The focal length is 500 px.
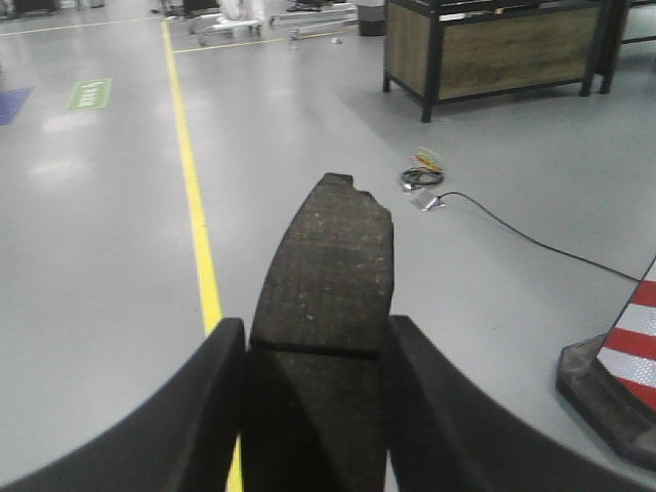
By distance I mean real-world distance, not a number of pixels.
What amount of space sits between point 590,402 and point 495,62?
7.047ft

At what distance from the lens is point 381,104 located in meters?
3.24

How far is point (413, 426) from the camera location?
0.10 meters

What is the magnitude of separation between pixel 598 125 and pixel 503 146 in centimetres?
59.4

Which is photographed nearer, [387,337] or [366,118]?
[387,337]

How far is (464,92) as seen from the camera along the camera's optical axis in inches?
114.56

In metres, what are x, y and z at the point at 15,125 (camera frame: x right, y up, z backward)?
(-1.910, 0.623, -3.243)

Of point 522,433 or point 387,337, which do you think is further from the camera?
point 387,337

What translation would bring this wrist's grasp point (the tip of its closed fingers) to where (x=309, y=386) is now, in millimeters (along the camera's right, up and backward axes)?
(-2, -10, -4)

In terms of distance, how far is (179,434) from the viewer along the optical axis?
0.231 feet

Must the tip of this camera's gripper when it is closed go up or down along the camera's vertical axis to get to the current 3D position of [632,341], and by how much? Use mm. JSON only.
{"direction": "down", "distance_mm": 239}

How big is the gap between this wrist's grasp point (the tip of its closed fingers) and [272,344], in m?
0.01

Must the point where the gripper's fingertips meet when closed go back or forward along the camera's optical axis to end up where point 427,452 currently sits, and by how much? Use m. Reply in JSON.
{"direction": "back", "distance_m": 0.034}

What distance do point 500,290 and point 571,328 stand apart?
0.23m

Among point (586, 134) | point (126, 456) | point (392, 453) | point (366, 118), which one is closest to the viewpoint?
point (126, 456)

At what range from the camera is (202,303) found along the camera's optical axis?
1.59m

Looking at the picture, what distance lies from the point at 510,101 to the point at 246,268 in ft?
7.21

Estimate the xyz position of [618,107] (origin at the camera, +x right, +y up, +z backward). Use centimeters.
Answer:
(176.1, 67.9, -297.7)

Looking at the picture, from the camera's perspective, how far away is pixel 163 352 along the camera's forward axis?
4.696 ft

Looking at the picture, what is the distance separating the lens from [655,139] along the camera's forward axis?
2570 millimetres

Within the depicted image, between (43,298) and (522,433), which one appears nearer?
(522,433)

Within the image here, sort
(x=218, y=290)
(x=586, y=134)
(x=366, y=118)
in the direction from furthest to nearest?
(x=366, y=118) > (x=586, y=134) > (x=218, y=290)

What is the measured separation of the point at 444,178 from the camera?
7.662 feet

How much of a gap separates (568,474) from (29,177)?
2.92 m

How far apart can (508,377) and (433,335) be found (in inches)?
9.22

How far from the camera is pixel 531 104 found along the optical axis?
3.08 meters

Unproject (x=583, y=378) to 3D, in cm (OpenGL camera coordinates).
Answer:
(65.9, -38.4, -126.0)
